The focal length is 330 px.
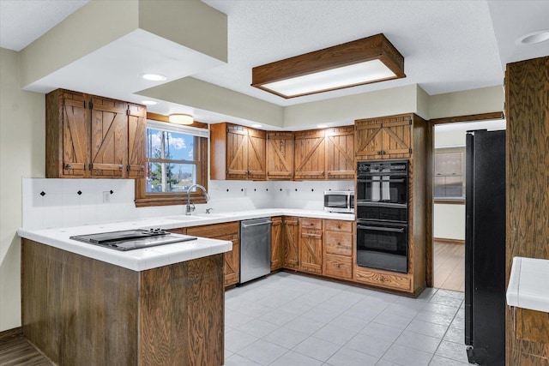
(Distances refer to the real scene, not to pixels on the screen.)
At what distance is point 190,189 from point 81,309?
7.78 feet

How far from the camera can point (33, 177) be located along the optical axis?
10.3ft

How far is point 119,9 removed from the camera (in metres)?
1.99

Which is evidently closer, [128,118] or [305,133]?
[128,118]

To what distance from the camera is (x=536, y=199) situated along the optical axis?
2016 mm

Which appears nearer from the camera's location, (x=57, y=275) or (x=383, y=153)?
(x=57, y=275)

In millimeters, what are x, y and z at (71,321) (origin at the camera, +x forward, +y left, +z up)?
(2406, 1461, -995)

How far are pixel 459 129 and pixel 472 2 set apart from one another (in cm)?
590

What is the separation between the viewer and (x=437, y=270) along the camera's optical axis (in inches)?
211

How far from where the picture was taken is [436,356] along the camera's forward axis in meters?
2.71

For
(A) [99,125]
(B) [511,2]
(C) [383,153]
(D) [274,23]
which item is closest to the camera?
(B) [511,2]

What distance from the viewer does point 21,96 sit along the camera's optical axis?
308 cm

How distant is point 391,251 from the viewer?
4188 millimetres

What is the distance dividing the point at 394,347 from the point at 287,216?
2.57m

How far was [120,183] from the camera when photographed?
3.77 meters

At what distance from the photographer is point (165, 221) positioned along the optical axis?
3.69m

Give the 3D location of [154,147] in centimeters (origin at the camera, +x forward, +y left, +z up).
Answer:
(428, 153, 46)

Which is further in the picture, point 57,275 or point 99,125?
point 99,125

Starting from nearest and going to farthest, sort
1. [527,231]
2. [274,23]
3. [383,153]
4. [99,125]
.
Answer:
[527,231]
[274,23]
[99,125]
[383,153]

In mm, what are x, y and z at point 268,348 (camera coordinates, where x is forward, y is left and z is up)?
(2828, 54, -1401)

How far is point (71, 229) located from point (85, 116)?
3.51 ft

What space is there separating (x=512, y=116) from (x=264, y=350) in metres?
2.50

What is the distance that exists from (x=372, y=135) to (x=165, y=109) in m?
2.61
